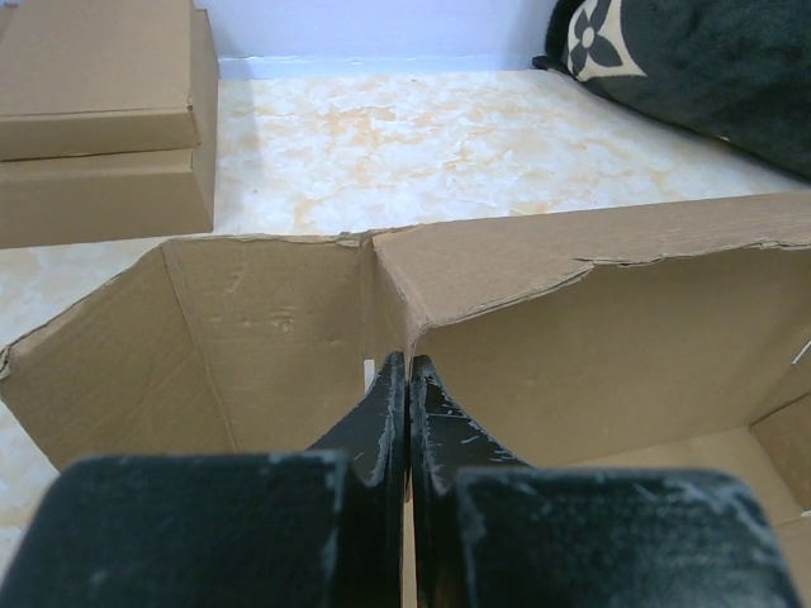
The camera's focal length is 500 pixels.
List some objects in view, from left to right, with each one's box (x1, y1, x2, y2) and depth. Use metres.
- closed cardboard box: [0, 11, 218, 247]; 0.349 m
- closed cardboard box: [0, 0, 205, 160]; 0.346 m
- black pillow: [533, 0, 811, 179]; 0.440 m

